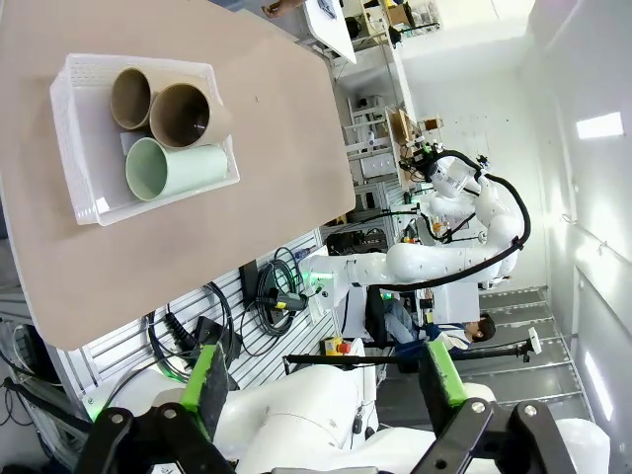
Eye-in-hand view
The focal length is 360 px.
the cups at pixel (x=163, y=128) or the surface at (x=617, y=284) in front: cups at pixel (x=163, y=128)
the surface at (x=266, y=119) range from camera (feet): 3
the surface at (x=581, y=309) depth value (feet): 11
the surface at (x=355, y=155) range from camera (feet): 13
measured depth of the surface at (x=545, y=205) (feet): 16
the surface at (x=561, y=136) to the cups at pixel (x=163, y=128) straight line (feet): 16
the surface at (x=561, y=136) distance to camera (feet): 13
